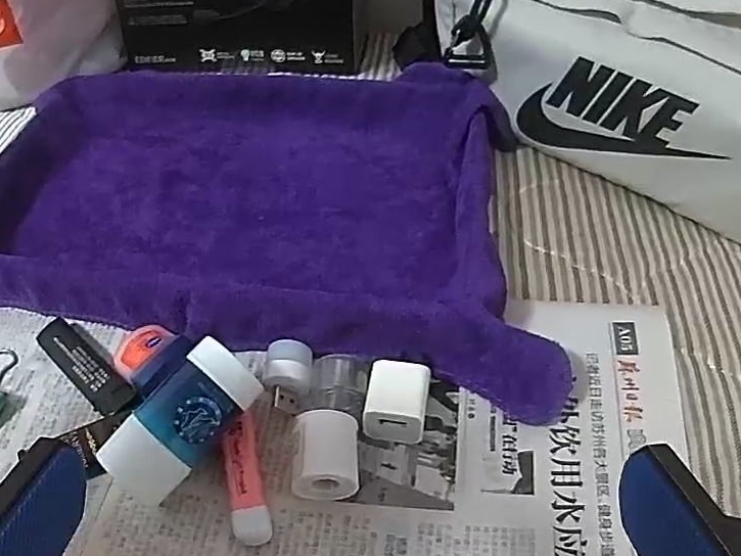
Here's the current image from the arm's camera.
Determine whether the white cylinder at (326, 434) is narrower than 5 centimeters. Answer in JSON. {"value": true}
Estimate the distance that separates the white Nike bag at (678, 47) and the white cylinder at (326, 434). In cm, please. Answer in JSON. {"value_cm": 29.9}
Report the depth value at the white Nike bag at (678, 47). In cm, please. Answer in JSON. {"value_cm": 32.8}
